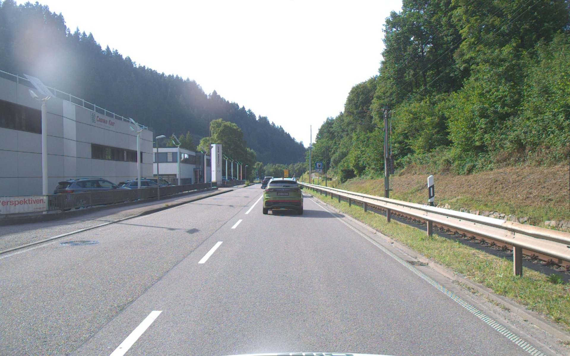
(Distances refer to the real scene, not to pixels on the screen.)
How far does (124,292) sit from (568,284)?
5845 millimetres

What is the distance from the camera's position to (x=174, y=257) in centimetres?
906

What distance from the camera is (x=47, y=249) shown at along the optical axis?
32.4 feet

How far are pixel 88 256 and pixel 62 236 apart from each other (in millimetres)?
3212

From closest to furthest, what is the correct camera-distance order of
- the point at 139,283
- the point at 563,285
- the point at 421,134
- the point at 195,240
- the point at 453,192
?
the point at 563,285
the point at 139,283
the point at 195,240
the point at 453,192
the point at 421,134

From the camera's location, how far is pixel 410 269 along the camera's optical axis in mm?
8093

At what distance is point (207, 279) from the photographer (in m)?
7.12

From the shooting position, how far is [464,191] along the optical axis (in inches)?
1165

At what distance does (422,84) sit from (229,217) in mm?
59903

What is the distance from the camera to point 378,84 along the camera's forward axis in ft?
259

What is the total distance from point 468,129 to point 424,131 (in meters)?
14.0

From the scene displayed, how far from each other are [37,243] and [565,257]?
10.1m

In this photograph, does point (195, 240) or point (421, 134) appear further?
point (421, 134)

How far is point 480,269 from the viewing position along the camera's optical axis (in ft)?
24.4

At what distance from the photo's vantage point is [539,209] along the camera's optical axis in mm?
19641

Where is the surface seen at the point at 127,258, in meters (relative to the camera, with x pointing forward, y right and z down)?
(9.01, -3.04, 1.49)

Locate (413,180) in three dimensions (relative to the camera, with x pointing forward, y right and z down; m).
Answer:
(45.96, 11.91, 0.46)

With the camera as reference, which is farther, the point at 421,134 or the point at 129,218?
the point at 421,134

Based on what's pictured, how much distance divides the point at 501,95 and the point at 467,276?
28.3 m

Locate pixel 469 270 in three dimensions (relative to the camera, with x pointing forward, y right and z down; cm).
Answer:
(742, 279, 141)

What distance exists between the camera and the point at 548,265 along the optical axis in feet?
25.0

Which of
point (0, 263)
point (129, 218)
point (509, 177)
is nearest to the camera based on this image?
point (0, 263)
